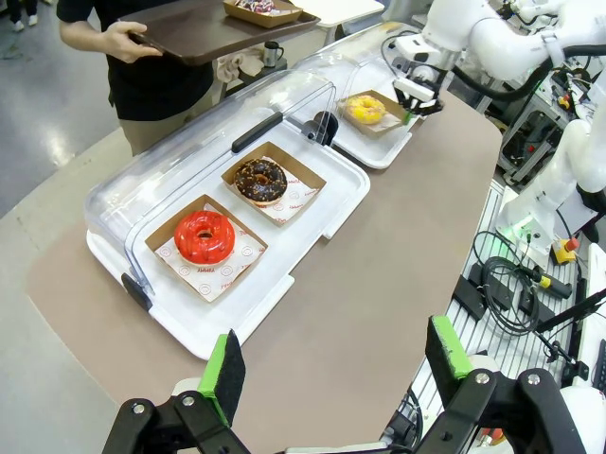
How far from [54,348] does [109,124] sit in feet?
4.25

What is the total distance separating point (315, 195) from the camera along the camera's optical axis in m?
0.61

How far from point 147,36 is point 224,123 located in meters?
0.30

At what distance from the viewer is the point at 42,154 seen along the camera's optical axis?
1.53 meters

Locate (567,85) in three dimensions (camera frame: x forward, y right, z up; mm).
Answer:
(2008, 2162, 1197)

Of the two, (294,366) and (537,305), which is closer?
(294,366)

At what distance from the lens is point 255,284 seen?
19.97 inches

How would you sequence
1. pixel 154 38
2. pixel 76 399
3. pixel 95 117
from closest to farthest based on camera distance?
1. pixel 154 38
2. pixel 76 399
3. pixel 95 117

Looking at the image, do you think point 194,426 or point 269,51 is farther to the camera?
point 269,51

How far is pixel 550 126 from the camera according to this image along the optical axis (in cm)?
195.0

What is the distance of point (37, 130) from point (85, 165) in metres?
0.54

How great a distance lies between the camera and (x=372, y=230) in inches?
24.73

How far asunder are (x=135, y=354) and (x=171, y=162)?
270mm

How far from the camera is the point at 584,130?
2.181ft

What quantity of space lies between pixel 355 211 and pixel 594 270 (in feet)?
3.05

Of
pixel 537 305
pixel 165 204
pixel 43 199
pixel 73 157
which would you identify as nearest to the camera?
pixel 165 204

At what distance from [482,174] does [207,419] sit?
35.42 inches

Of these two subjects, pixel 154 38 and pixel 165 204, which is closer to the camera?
pixel 165 204

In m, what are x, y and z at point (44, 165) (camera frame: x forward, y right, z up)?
(1.495, -1.435, 0.367)

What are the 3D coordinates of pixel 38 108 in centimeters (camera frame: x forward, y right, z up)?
(167.9, -175.0, 82.0)

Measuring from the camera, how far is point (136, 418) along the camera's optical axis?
0.269ft

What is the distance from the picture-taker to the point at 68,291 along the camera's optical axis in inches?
17.23

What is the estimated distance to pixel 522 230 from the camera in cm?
89.7
